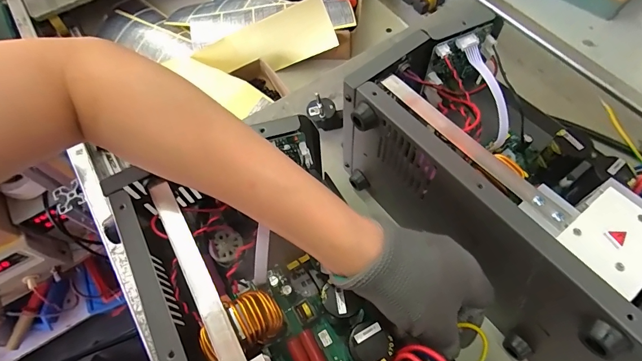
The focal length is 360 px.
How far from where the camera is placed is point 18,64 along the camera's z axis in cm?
20.7

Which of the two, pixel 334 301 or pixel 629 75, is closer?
pixel 334 301

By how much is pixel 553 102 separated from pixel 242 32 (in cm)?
46.5

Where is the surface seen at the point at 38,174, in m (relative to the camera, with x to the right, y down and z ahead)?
(-0.442, -0.009, 0.558)

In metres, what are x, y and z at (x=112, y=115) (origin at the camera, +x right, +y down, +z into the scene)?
(-0.128, -0.040, 0.219)

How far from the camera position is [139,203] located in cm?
30.8

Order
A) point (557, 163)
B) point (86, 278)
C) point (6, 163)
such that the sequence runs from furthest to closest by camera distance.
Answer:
1. point (86, 278)
2. point (557, 163)
3. point (6, 163)

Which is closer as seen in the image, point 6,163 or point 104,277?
point 6,163

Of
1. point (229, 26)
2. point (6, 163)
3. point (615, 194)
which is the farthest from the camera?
point (229, 26)

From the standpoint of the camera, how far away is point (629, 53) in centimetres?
49.7

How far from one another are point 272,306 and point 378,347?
8.0 cm

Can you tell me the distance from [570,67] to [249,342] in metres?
0.53

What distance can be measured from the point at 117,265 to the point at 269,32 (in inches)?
15.68

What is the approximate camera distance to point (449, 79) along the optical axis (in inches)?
14.88

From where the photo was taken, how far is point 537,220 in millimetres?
246

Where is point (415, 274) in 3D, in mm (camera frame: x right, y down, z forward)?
(56, 56, 210)

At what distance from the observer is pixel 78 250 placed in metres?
0.79

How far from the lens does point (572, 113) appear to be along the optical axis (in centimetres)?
47.1

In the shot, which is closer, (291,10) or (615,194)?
(615,194)

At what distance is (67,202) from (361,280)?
429mm

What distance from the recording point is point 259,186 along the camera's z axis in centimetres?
21.7

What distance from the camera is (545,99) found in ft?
1.57

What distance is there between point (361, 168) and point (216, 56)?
34.0cm
